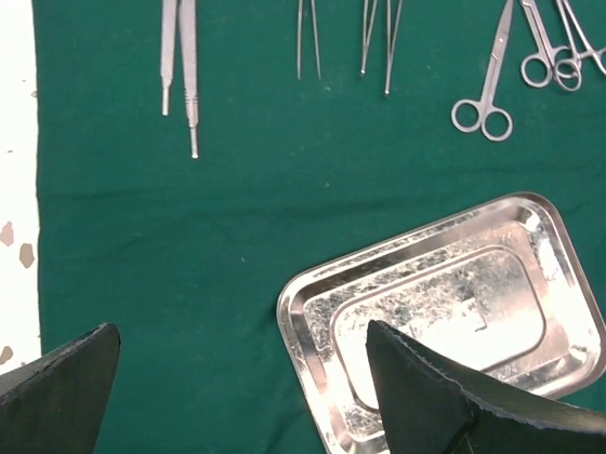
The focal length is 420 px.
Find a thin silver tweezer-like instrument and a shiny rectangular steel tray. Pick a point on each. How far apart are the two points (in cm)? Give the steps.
Thin silver tweezer-like instrument: pixel (299, 42), depth ≈ 34.9 cm
Shiny rectangular steel tray: pixel (484, 283), depth ≈ 34.1 cm
Gap in the image plane ≈ 25.1 cm
Depth gap = 34.9 - 34.1 = 0.8 cm
Distance = √(gap in the image plane² + depth gap²) = √(25.1² + 0.8²) = 25.1 cm
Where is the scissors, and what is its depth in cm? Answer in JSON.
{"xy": [484, 105], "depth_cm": 35.3}
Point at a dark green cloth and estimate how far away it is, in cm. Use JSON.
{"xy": [171, 248], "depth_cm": 33.3}
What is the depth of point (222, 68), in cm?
34.6
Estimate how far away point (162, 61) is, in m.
0.343
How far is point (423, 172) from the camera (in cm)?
34.6
